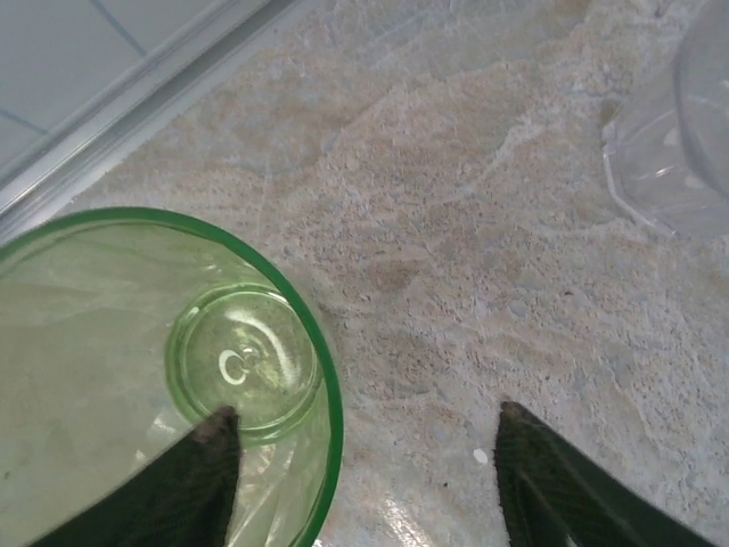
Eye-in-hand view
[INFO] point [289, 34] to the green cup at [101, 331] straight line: 140 millimetres
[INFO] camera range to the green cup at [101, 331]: 175 millimetres
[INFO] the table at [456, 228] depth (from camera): 174 millimetres
